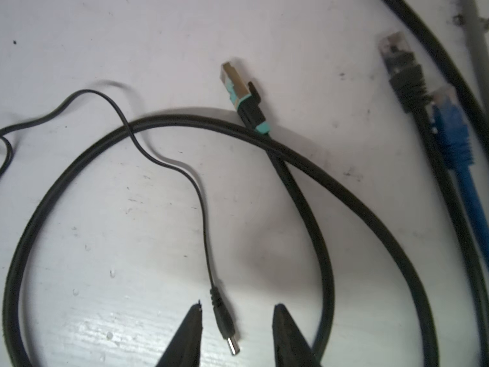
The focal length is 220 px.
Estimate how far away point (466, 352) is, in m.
0.126
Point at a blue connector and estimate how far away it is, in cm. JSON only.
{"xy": [453, 135], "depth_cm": 12.0}
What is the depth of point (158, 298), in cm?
12.9
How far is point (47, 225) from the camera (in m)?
0.131
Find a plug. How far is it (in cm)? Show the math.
Location: (221, 311)
Endpoints: (213, 287), (235, 355)
Span in the image = √((235 − 213)² + (355 − 287)²) = 71 px
Real span ≈ 3.9 cm
Distance from the camera = focal length × real span / span in the image = 220 × 3.9 / 71 = 12.1 cm
